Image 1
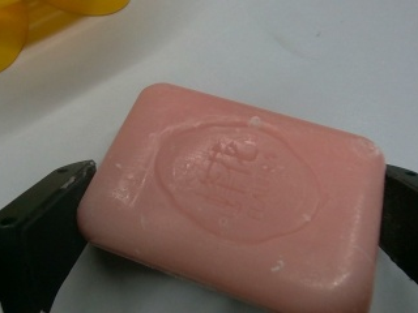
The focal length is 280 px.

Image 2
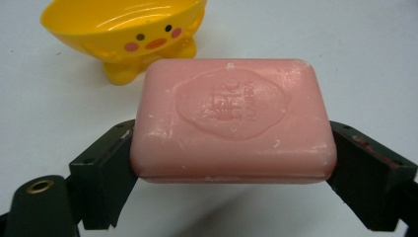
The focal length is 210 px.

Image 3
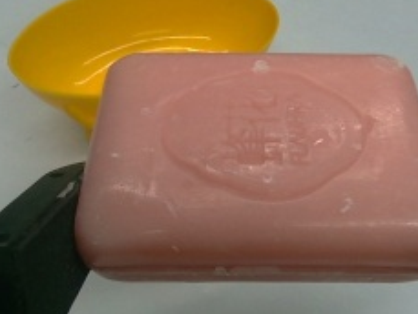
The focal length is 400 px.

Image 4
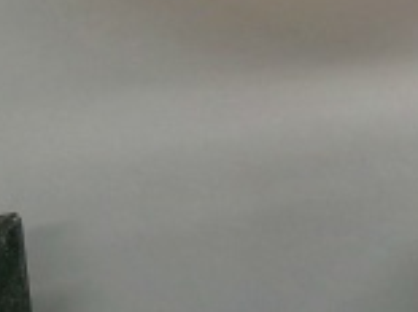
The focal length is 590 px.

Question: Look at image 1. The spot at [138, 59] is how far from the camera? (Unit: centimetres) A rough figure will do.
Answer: about 13cm

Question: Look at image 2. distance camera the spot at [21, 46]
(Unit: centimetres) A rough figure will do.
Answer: about 21cm

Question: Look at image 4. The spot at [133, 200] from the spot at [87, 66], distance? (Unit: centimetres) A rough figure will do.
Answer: about 4cm

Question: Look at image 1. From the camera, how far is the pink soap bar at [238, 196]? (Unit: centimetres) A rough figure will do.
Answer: about 7cm

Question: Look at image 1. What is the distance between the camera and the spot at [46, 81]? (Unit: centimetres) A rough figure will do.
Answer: about 12cm

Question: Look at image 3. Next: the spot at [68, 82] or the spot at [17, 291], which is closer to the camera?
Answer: the spot at [17, 291]

